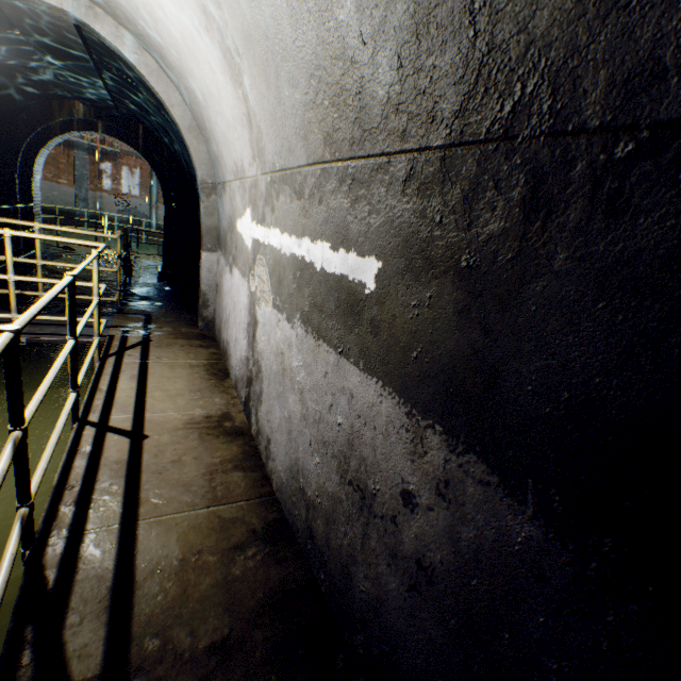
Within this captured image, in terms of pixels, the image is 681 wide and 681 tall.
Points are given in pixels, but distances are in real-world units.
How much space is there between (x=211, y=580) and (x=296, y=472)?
2.36 feet

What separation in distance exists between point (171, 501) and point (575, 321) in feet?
8.32

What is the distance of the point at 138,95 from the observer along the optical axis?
655cm

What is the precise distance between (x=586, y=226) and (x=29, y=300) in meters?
10.1

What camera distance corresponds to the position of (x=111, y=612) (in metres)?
1.64

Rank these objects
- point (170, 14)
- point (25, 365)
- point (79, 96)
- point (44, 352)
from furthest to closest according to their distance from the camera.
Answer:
point (79, 96) > point (44, 352) > point (25, 365) > point (170, 14)

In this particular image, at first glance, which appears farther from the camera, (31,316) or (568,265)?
(31,316)

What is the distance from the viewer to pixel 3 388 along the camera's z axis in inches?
185

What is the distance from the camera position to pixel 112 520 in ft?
6.86

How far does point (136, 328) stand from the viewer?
5.10m

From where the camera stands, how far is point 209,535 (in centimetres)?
213

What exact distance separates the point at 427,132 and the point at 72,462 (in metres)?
3.03

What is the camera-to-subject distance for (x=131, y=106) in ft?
26.5

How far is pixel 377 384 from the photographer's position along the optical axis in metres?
1.50

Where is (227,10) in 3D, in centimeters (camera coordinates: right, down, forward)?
(-68, -197, 203)

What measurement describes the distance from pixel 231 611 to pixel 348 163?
2.28 meters

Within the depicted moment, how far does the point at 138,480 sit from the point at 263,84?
2771 mm

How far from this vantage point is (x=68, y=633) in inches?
60.4

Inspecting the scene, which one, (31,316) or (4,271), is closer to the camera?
(31,316)

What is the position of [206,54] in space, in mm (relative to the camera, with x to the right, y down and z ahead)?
(-1082, -2314, 2758)

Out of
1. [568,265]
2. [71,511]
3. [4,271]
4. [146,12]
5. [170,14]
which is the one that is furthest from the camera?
[4,271]

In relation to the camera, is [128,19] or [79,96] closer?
[128,19]

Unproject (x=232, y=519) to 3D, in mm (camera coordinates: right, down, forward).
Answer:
(-720, 1195, 2270)
